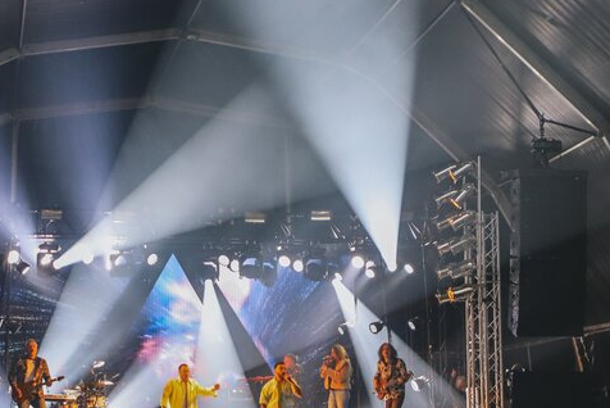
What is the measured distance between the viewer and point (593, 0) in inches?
568

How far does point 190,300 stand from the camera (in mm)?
23210

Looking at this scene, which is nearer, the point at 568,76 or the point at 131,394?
the point at 568,76

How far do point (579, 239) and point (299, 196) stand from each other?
7444 millimetres

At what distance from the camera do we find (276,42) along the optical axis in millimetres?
19300

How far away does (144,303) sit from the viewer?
22.8 metres

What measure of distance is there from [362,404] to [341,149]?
4609 mm

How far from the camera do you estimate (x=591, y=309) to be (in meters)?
18.5

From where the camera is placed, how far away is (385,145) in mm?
20945

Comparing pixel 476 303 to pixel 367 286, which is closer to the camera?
pixel 476 303

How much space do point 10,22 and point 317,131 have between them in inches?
267

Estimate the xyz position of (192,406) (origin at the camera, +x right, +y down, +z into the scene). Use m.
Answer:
(-1.70, 3.05, 19.12)

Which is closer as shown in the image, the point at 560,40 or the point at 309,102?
the point at 560,40

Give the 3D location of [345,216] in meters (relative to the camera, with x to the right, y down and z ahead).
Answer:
(0.67, 0.20, 21.47)

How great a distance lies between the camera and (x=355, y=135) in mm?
21382

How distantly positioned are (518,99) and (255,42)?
13.8ft

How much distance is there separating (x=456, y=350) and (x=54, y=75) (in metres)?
8.13

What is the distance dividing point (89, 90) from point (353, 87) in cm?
436

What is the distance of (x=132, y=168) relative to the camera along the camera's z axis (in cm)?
2184

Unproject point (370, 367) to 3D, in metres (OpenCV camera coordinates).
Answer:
(1.17, 2.94, 23.05)

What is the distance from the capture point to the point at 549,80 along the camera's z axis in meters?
16.3
